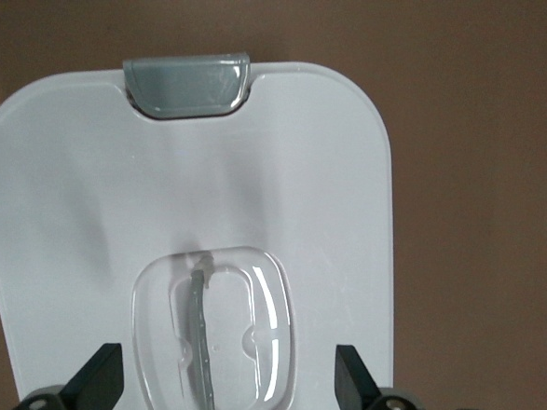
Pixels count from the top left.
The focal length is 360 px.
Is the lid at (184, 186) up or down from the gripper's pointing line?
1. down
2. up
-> 2
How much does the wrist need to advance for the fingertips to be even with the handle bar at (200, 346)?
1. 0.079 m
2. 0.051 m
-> 2
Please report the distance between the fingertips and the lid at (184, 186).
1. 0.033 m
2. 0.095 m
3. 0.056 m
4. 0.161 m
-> 2
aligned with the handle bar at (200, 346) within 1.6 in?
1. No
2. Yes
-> 2
